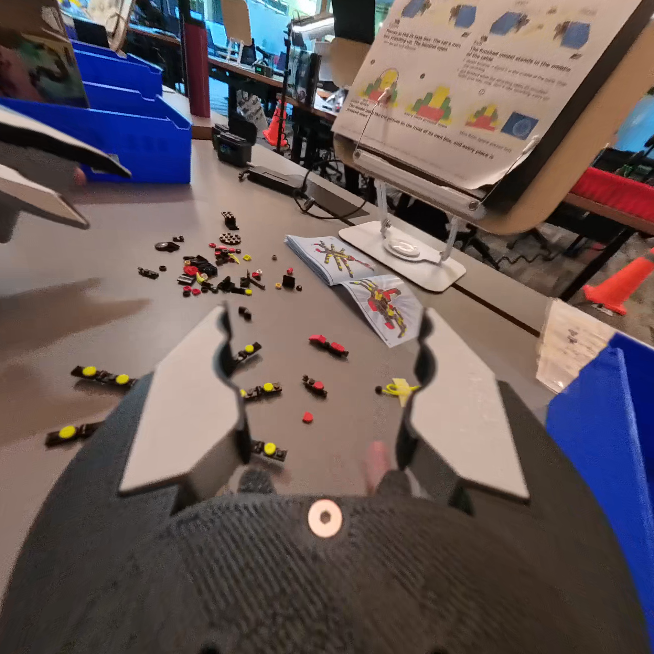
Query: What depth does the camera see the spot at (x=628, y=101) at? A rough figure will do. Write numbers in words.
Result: twenty-nine centimetres
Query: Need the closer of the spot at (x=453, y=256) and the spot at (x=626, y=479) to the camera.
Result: the spot at (x=626, y=479)
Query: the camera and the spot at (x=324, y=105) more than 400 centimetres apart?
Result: nope
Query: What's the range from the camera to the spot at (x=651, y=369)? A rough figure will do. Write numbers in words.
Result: twenty-six centimetres
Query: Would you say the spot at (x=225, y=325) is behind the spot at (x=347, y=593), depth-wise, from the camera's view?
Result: yep
